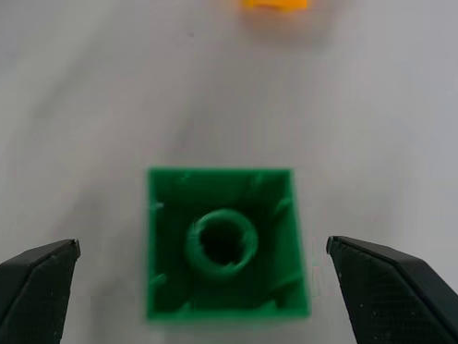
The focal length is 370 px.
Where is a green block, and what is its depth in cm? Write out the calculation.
Position in the image: (232, 216)
Edges: (149, 245), (301, 245)
Span in the image = 301 - 149 = 152 px
Physical span: about 4.2 cm
Distance from the camera = focal length * physical span / span in the image = 370 * 4.2 / 152 = 10.2 cm
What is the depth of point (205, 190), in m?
0.105
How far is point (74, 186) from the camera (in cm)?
11.9
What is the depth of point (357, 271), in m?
0.087
